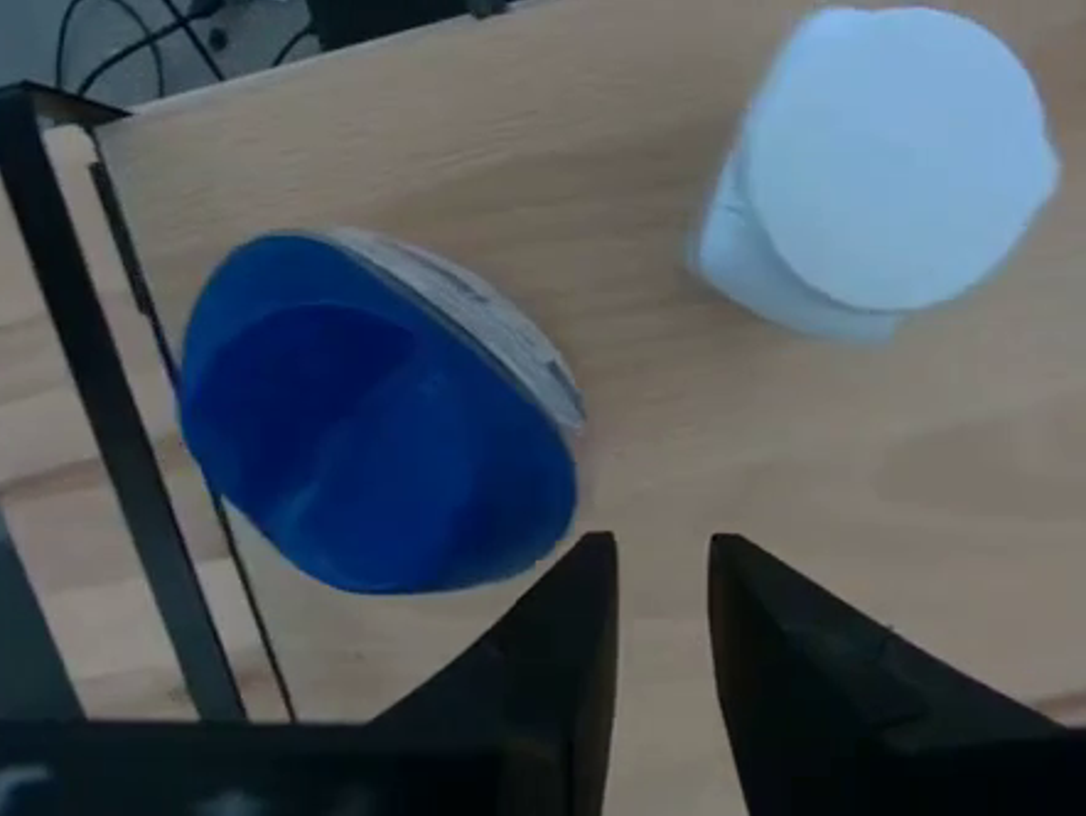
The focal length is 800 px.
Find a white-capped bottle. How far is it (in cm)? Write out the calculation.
Position in the image: (883, 163)
Edge pixels: (747, 109), (1016, 243)
Size in pixels = √((1016 - 747)² + (243 - 109)²) = 301 px
Real size ≈ 4.0 cm
Depth = focal length · real size / size in pixels = 800 · 4.0 / 301 = 10.6 cm
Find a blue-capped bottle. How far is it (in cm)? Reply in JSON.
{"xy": [369, 451], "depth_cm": 11.3}
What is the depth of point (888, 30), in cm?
10.0
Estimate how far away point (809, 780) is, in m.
0.07
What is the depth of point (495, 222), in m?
0.19
